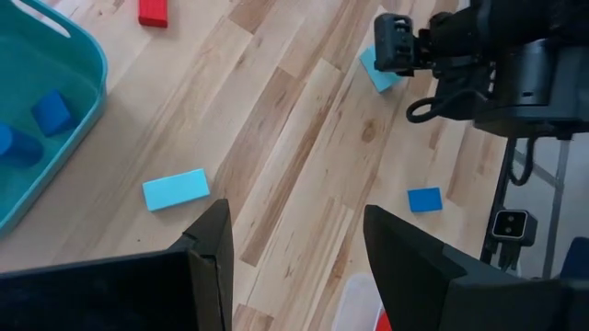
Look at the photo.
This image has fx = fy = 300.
depth of the spot at pixel (x=59, y=245)
a: 0.273 m
b: 0.134 m
Answer:
a
which is deeper the spot at pixel (x=130, y=59) or the spot at pixel (x=448, y=238)
a: the spot at pixel (x=448, y=238)
b: the spot at pixel (x=130, y=59)
Answer:
a
what depth is the spot at pixel (x=477, y=210) at
a: 0.469 m
b: 4.307 m
c: 2.057 m
d: 0.983 m
Answer:
a
Give the depth of the spot at pixel (x=472, y=207) relative to the camera.
a: 0.466 m
b: 0.259 m
c: 1.509 m
d: 0.839 m
Answer:
a
Between the spot at pixel (x=448, y=238) and the spot at pixel (x=59, y=245), how far is it?
a: 0.819 m
b: 0.477 m
Answer:
b
Estimate the camera's range to the spot at pixel (x=255, y=237).
a: 1.141 m
b: 0.339 m
c: 0.622 m
Answer:
b
Guess how far the spot at pixel (x=203, y=111) is from the lens.
a: 0.897 m
b: 0.552 m
c: 0.340 m
Answer:
c
